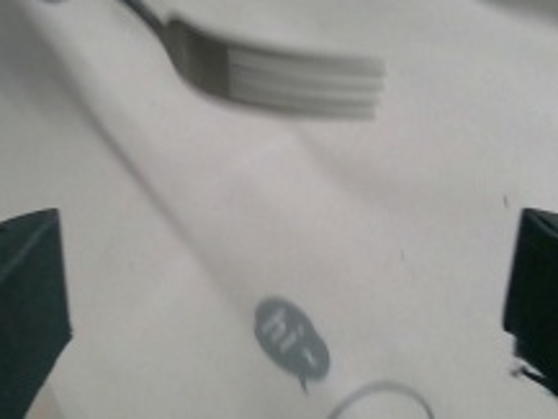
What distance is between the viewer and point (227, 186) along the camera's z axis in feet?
0.714

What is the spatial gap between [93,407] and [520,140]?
0.601 ft

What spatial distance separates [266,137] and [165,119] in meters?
0.045

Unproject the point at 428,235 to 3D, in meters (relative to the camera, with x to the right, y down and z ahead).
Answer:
(0.052, 0.009, 0.203)

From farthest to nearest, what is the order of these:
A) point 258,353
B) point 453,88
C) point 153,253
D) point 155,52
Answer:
point 155,52 > point 453,88 > point 153,253 > point 258,353

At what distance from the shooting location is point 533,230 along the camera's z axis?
0.303 feet

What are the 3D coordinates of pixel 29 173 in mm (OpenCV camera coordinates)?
(-105, -15, 226)

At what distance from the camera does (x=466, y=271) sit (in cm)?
19.6

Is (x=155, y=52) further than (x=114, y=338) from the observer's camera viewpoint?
Yes

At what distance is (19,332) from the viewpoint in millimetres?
79

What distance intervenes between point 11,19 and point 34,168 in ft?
0.324

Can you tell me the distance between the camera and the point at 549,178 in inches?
8.34

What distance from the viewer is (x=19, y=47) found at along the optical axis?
0.864 feet

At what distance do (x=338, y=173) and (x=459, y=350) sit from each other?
0.077 m

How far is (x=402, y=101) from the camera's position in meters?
0.234

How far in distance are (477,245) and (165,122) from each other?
0.132m

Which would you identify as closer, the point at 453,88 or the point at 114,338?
the point at 114,338

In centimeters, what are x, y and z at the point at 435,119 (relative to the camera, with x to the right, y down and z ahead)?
(6.2, -3.6, 22.8)

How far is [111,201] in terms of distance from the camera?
0.217 meters

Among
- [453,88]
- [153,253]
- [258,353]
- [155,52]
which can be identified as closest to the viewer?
[258,353]

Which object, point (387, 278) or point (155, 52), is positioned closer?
point (387, 278)

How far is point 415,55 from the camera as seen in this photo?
0.246 m
